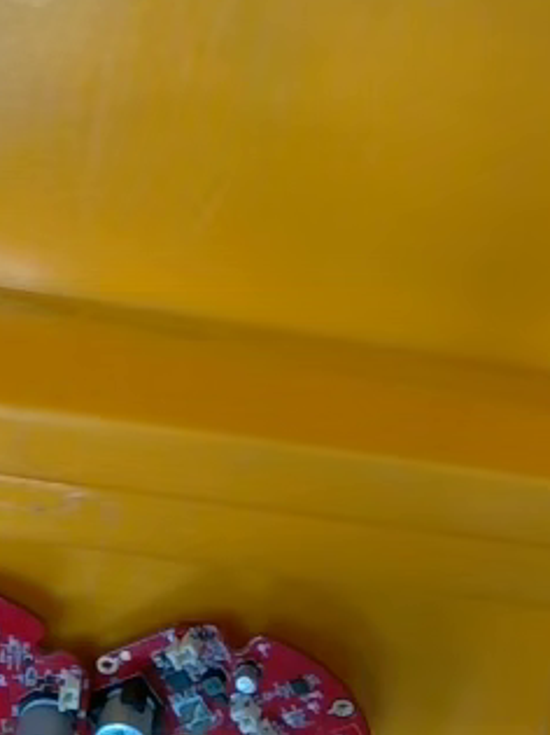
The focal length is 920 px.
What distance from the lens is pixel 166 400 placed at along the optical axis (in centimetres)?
18.7

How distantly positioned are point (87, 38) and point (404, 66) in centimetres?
7.7

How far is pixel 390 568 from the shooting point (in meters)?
0.19

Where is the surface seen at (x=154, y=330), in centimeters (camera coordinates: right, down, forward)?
(-3.0, -0.9, 22.9)

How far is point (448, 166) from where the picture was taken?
0.23 metres

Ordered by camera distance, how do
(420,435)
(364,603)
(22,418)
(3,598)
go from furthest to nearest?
(364,603)
(3,598)
(420,435)
(22,418)

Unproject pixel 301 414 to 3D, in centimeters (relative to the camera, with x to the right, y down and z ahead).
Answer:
(0.5, 1.0, 19.6)

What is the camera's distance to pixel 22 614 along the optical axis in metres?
0.24

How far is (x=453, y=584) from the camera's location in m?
0.20

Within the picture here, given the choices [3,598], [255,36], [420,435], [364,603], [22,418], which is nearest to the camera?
[22,418]

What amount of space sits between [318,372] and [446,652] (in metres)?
0.10

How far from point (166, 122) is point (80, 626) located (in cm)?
14.1

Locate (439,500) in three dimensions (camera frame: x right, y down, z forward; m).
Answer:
(0.032, 0.027, 0.187)

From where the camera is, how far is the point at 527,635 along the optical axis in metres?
0.27

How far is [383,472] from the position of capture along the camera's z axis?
18.4 cm

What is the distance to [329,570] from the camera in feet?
0.62

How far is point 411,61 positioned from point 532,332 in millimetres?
77

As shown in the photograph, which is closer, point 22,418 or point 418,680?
point 22,418

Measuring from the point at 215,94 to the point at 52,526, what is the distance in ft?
0.36

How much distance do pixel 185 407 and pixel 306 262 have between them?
6.8 cm

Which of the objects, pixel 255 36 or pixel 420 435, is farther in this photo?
pixel 255 36

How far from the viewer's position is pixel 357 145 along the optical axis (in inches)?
9.03
